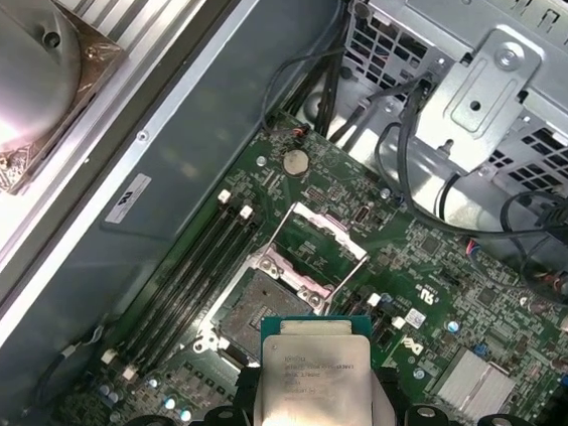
Input: quick q: the case wall @ (x=207, y=115) farther from cam than the cpu @ (x=316, y=387)?
Output: yes
Input: Guess how far the pale sticker @ (x=127, y=196) is from the lens. [millimetres] Just the number.
Output: 204
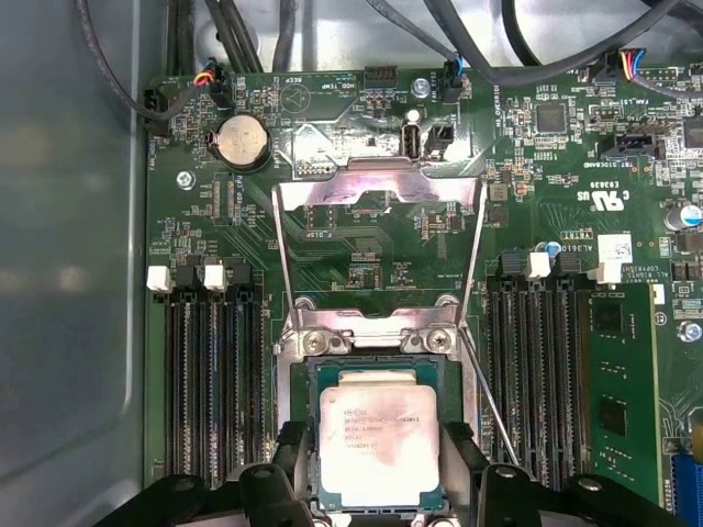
Input: Guess how far the spot at pixel (x=260, y=460) is from the lens. [millimetres] Just the number.
Output: 164
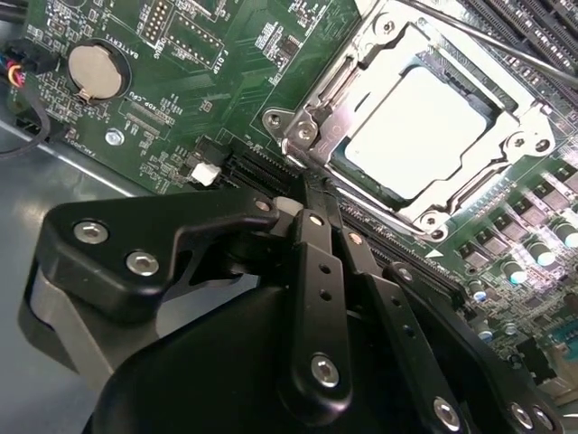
Input: Guess how far the cover @ (x=424, y=117) is from the lens. [millimetres] Just the number.
Output: 133
